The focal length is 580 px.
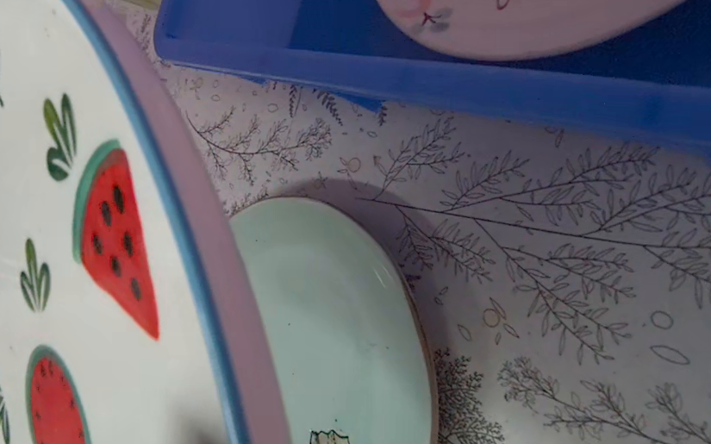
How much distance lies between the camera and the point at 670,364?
0.807ft

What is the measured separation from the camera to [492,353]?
28.4cm

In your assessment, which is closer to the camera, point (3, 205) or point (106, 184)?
point (106, 184)

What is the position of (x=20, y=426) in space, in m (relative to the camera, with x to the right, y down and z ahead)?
(-0.103, 0.059, 0.164)

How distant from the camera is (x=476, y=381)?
0.287 meters

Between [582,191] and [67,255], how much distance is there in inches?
8.38

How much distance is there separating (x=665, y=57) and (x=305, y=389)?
226mm

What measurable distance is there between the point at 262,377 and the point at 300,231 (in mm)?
280

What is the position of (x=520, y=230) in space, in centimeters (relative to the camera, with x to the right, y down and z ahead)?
(6.8, 0.2, 28.3)

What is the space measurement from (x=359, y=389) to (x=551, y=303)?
10.3 centimetres

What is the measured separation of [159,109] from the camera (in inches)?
2.89

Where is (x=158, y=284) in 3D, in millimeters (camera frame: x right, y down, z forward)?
(-35, 11, 99)

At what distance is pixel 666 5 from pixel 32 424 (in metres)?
0.245

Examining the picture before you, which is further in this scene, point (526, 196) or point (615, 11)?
point (526, 196)

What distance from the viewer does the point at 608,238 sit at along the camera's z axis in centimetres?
26.2

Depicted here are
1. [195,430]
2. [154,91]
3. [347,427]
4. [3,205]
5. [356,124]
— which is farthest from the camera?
[356,124]

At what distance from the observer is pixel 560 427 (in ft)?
0.868

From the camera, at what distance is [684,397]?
0.242m

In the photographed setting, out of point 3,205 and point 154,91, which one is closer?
point 154,91

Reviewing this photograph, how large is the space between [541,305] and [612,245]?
0.035 meters

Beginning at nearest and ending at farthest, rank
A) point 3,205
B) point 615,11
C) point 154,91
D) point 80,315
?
point 154,91 < point 80,315 < point 3,205 < point 615,11

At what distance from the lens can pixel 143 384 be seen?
0.359 ft

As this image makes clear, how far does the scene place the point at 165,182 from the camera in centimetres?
6.8
